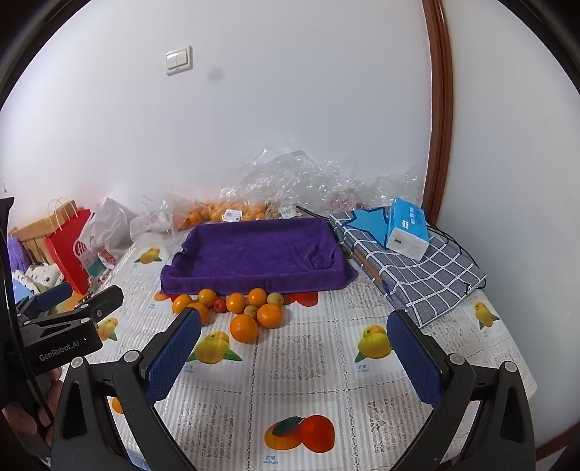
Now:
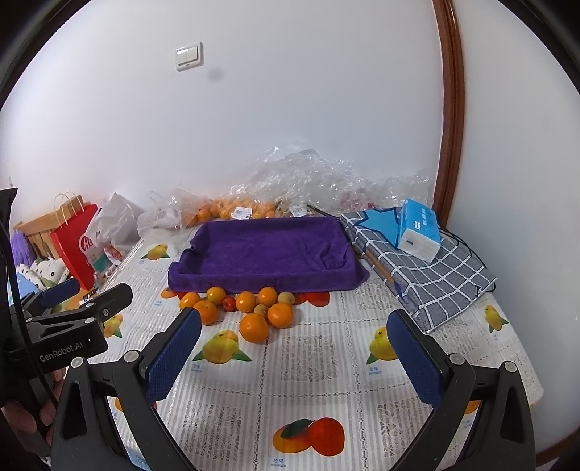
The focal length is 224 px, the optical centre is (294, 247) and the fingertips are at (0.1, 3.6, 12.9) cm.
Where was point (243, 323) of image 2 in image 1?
[233, 324]
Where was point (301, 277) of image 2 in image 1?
[290, 277]
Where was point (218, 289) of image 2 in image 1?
[208, 291]
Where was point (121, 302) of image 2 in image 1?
[114, 303]
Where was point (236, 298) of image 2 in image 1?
[227, 300]
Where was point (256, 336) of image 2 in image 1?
[246, 336]
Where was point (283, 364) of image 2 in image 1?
[273, 363]
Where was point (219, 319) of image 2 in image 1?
[210, 321]
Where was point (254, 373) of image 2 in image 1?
[245, 372]
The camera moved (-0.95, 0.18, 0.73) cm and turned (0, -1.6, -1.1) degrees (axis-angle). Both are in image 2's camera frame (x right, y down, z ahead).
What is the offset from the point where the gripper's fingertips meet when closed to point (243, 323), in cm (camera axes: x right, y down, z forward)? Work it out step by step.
Match in image 1: (233, 324)
Lens distortion: small
Without the rotation = (233, 324) rotated by (0, 1.6, 1.1) degrees = (238, 322)
Disparity in x = 238 - 243 = -5 px, too small to triangulate
Depth ≈ 30.0 cm
Right of the camera ≈ -7.2 cm
Down from the camera ≈ 10.9 cm
Offset = (right, down, depth) - fingertips = (-7.2, 10.9, 30.0) - (0.1, 3.6, 12.9) = (-7.3, 7.3, 17.1) cm
Would the fingertips close on that exact spot? no
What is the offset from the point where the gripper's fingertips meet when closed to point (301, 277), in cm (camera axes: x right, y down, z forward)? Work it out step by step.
Match in image 1: (290, 277)
Lens distortion: small
Without the rotation = (290, 277) rotated by (0, 1.6, 1.1) degrees = (296, 277)
Disparity in x = 296 - 301 = -5 px, too small to triangulate
Depth ≈ 37.6 cm
Right of the camera = (x - centre x) * depth / focal length = (301 - 294) * 37.6 / 224 = 1.2 cm
Down from the camera = (y - centre y) * depth / focal length = (277 - 247) * 37.6 / 224 = 5.0 cm
Offset = (right, down, depth) - fingertips = (1.2, 5.0, 37.6) - (0.1, 3.6, 12.9) = (1.1, 1.4, 24.7) cm
Would the fingertips close on that exact spot? no
